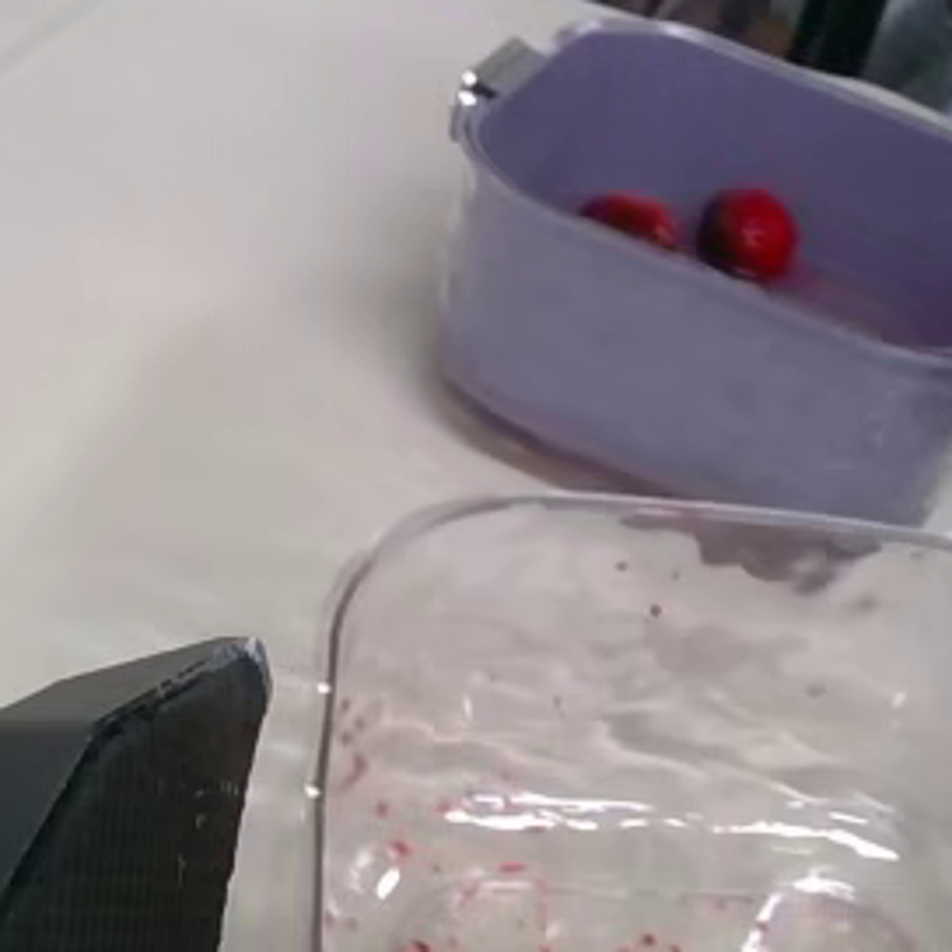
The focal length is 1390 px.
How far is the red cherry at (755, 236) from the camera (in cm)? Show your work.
True span ≈ 3.0 cm
Edges: (701, 236), (796, 236)
Span in the image = 796 - 701 = 95 px
Distance from the camera = focal length × true span / span in the image = 1390 × 3.0 / 95 = 43.9 cm
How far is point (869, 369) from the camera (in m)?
0.317
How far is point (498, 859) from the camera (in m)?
0.264
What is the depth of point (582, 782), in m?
0.283
